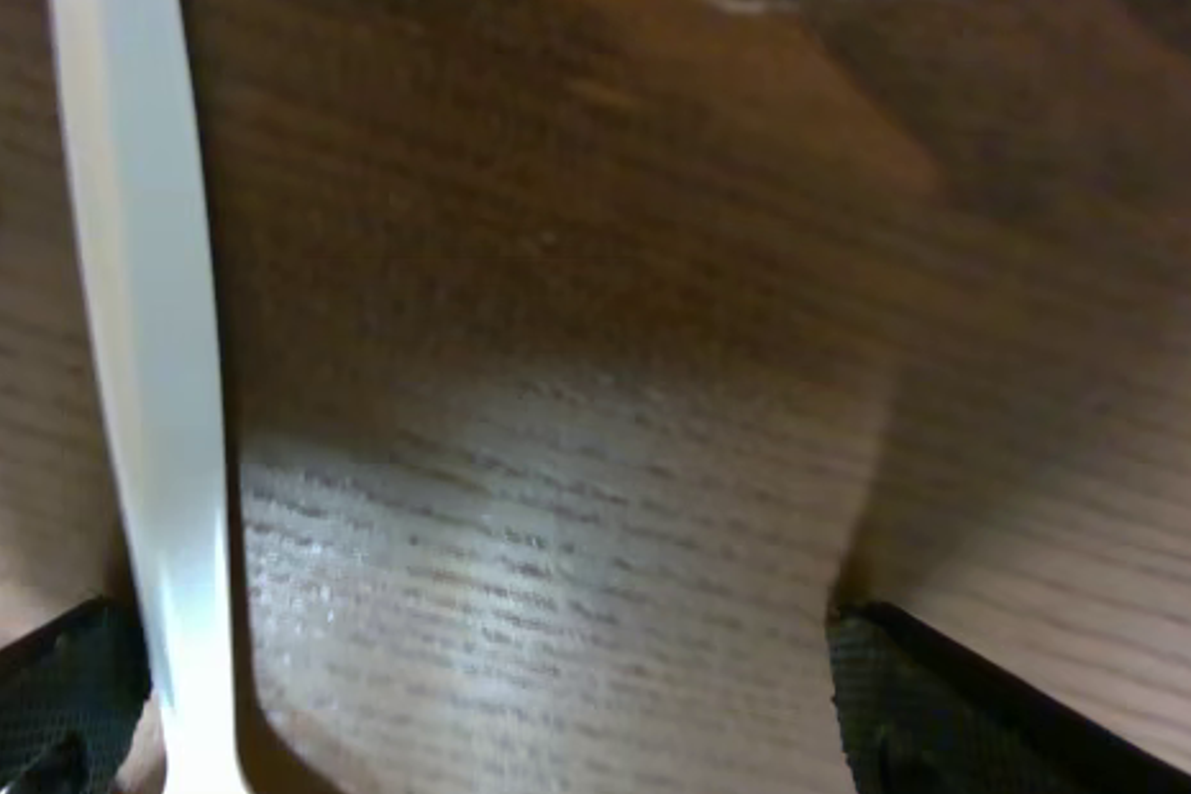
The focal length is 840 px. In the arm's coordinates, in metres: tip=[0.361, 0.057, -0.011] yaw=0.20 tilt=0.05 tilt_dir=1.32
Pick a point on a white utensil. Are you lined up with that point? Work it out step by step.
White utensil: at (116, 3)
Spot straight below the gripper: (470, 643)
Offset right in the picture ~ -0.028 m
Offset up in the picture ~ 0.068 m
Picture right, in the arm's axes = (cos(yaw), sin(yaw)) = (cos(0.20), sin(0.20)) = (0.980, 0.199)
Picture up, in the arm's axes = (-sin(yaw), cos(yaw)) = (-0.199, 0.980)
Move = offset right * picture right + offset up * picture up = -0.028 * (0.980, 0.199) + 0.068 * (-0.199, 0.980) = (-0.041, 0.061) m
Goal = tip + move = (0.361, 0.057) + (-0.041, 0.061) = (0.320, 0.118) m
Length of the move = sqrt((-0.041)**2 + 0.061**2) = 0.073 m
Lined up (within 0.02 m)? 0.073 >= 0.02, so no
